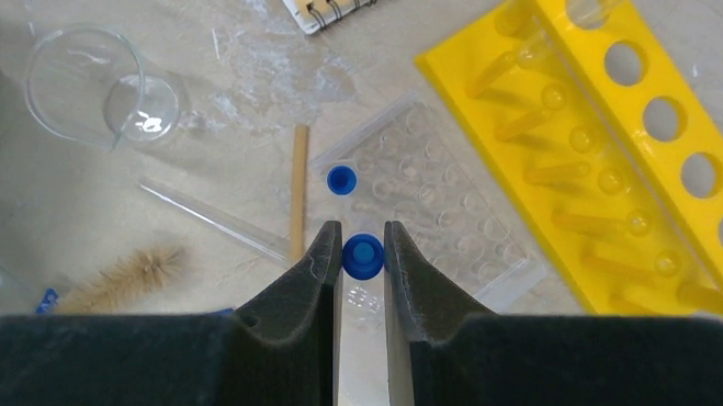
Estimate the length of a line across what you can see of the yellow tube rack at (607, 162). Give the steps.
True size ≈ 11.4 cm
Opposite edges: (542, 246), (715, 127)
Size in pixels = √((715 - 542)² + (246 - 127)²) = 210 px
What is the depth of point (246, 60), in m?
0.302
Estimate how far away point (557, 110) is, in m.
0.297
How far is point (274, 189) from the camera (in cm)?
30.0
